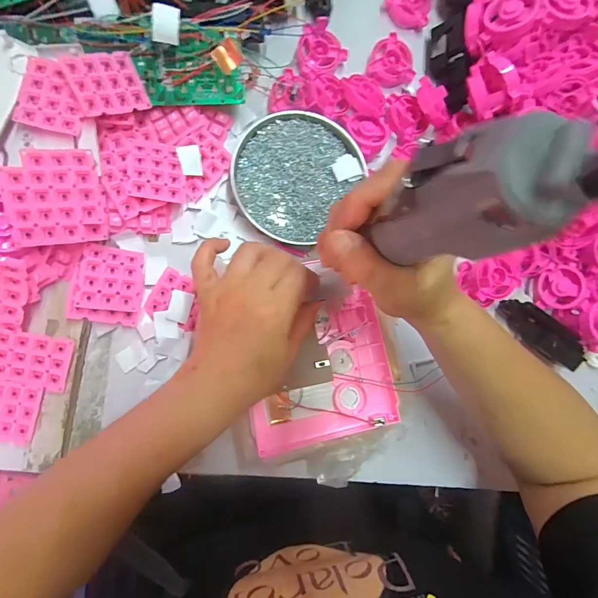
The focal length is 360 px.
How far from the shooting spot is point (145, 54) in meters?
0.331

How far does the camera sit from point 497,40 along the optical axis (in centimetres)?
36.2

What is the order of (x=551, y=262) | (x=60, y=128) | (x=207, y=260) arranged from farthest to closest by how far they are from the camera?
(x=551, y=262) → (x=60, y=128) → (x=207, y=260)

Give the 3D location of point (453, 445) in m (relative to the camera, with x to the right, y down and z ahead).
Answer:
(0.166, 0.158, 0.386)

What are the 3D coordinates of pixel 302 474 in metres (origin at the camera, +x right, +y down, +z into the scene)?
(0.003, 0.175, 0.357)

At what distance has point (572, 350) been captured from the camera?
0.384 meters

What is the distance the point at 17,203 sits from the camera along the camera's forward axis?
27.6cm

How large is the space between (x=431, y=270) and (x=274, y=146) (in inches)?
9.36

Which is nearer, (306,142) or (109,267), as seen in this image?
(109,267)

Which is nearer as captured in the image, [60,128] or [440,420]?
[60,128]

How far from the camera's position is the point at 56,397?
12.59 inches

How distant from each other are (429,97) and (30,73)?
37.8 centimetres

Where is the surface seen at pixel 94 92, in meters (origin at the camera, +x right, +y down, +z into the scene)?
(-0.175, -0.177, 0.307)

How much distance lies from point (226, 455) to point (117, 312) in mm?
174

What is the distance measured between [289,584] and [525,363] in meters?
0.235

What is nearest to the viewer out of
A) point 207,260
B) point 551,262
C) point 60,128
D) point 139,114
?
point 207,260

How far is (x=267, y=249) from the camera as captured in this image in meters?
0.283

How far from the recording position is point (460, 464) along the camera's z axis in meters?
0.384

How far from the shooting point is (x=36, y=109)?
0.986ft

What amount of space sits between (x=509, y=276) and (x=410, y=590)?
0.985ft

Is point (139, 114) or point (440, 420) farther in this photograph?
point (440, 420)

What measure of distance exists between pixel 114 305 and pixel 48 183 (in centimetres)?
11.2

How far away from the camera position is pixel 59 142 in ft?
1.016
